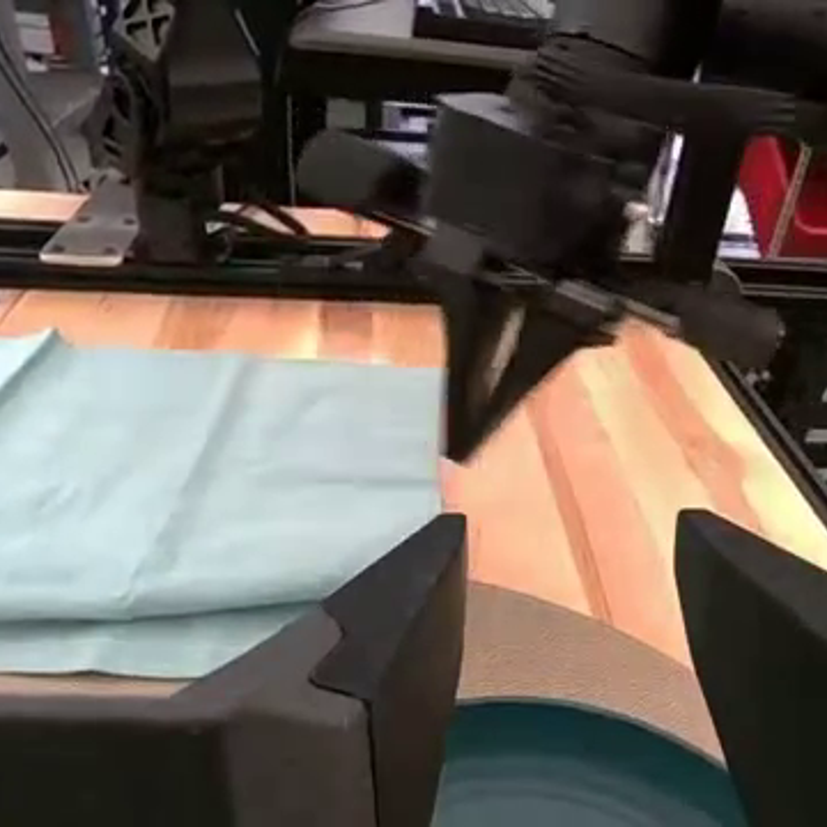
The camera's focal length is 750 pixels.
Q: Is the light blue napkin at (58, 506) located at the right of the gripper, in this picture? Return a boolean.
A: false
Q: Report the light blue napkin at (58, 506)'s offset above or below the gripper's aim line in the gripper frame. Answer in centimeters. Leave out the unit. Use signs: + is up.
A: -9.3
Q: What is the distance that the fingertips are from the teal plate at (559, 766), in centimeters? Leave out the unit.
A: 15.9
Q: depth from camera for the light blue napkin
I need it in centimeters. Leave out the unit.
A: 32.9
